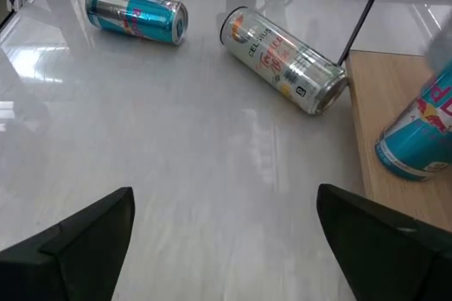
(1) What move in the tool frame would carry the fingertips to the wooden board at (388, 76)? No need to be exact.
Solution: Shift 191 mm right, 30 mm up and 207 mm forward.
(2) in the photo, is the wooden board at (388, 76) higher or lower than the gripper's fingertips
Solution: In the photo, the wooden board at (388, 76) appears higher than the gripper's fingertips.
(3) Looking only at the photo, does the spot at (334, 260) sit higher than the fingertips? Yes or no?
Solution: No.
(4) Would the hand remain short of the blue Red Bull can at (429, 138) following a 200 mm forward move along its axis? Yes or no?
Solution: no
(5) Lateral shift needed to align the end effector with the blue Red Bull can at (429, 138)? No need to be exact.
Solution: Estimate: 149 mm right.
